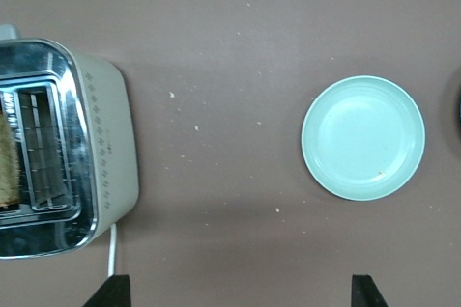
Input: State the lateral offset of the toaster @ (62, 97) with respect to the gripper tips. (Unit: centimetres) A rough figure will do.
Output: left by 22
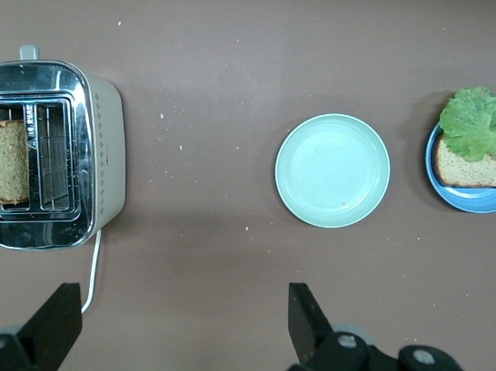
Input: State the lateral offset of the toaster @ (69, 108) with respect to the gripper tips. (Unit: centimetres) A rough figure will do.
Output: left by 17
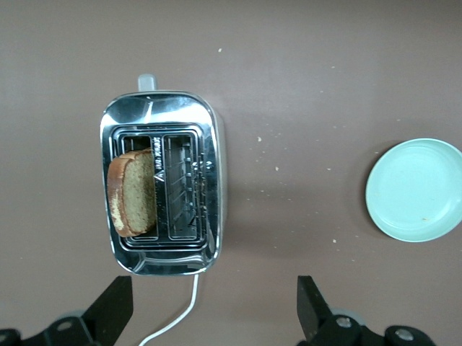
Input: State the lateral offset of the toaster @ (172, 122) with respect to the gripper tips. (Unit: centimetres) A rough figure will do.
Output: left by 7
